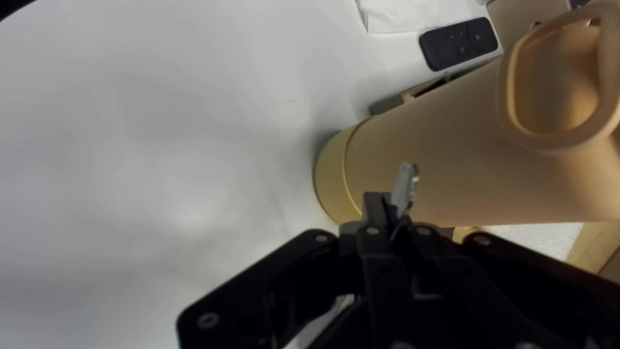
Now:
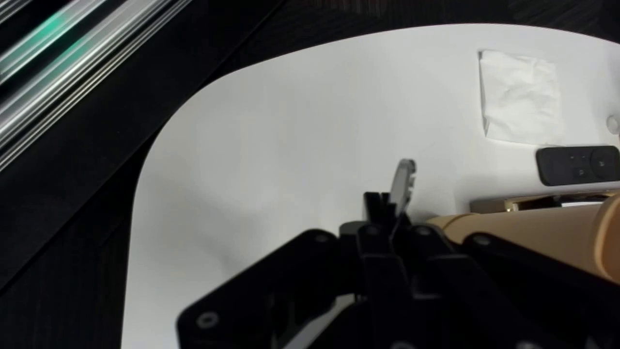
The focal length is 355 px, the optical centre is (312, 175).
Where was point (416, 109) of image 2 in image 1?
[287, 15]
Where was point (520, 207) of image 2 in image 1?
[416, 95]
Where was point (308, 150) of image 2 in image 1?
[169, 93]
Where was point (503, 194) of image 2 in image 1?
[398, 88]
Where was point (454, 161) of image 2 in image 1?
[342, 66]
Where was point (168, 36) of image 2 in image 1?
out of view
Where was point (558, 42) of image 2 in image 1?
out of view
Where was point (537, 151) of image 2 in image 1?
[420, 37]
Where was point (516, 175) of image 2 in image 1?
[405, 67]
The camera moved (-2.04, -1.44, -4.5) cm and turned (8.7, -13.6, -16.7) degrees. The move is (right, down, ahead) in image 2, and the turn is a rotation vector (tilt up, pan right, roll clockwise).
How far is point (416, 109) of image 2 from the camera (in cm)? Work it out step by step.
Match in image 1: (287, 15)
Lens distortion: small
Without the rotation = (287, 15) rotated by (-8.7, 13.6, 16.7) degrees = (408, 84)
Disparity in y = 84 - 109 = -25 px
Pixels from centre = 84 - 175 = -91 px
Depth = (focal length * move down - pixels from centre * move ahead) / disparity = (355 * (-1.44) - (-91) * (-4.5)) / (-25) = (-511.2 - 409.5) / (-25) = -920.7 / (-25) = 36.8 cm
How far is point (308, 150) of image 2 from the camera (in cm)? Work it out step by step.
Match in image 1: (169, 93)
Lens distortion: small
Without the rotation = (169, 93) rotated by (-8.7, 13.6, 16.7) degrees = (281, 128)
Disparity in x = 281 - 308 = -27 px
Pixels from centre = 281 - 312 = -31 px
Depth = (focal length * move right - pixels from centre * move ahead) / disparity = (355 * (-2.04) - (-31) * (-4.5)) / (-27) = (-724.2 - 139.5) / (-27) = -863.7 / (-27) = 32.0 cm
